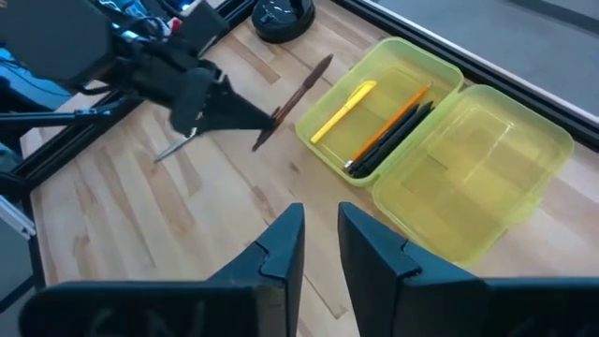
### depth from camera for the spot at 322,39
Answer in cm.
56.4 centimeters

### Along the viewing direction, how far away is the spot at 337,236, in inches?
15.8 inches

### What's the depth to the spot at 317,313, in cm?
36.7 centimeters

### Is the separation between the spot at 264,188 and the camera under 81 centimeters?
yep

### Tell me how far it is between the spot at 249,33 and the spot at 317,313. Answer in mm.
543 millimeters

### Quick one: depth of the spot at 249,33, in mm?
635 millimeters

